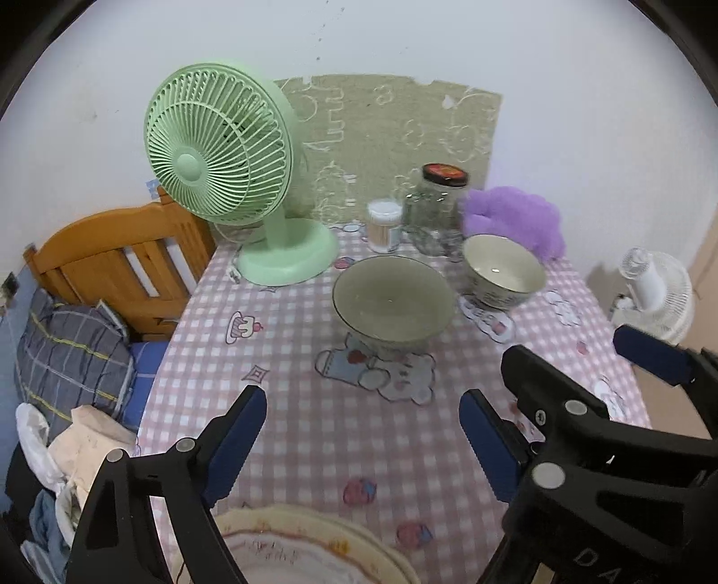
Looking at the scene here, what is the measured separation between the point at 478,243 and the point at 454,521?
1.145 ft

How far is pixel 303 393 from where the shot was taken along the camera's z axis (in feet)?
0.928

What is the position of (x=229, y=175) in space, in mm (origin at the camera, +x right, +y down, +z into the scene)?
(-130, -136, 224)

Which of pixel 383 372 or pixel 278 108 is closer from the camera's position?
pixel 278 108

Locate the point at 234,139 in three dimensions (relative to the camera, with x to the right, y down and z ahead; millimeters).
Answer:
(-115, -157, 192)

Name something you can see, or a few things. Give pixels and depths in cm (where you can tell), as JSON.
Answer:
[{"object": "cream plate", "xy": [305, 539], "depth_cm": 14.8}, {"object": "green fan", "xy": [229, 166], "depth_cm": 21.5}, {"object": "purple plush toy", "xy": [516, 218], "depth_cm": 40.1}, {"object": "smaller cream bowl", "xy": [503, 272], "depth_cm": 36.8}, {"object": "glass jar", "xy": [438, 207]}, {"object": "wide grey-green bowl", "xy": [394, 299], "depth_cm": 32.5}]

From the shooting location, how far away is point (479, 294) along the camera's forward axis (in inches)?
12.97

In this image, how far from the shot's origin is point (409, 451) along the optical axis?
0.791 feet

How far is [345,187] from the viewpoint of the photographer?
458mm

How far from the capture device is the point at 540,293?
38.7 cm

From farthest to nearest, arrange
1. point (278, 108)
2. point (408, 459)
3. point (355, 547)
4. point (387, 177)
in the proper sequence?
point (387, 177), point (408, 459), point (278, 108), point (355, 547)

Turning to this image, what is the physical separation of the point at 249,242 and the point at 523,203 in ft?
1.586

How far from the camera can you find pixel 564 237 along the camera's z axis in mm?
512

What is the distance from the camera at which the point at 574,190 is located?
0.419 metres

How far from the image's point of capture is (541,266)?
323 millimetres

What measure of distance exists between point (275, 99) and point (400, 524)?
0.392m

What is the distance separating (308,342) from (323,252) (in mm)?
160

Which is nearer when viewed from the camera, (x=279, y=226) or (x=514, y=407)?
(x=514, y=407)
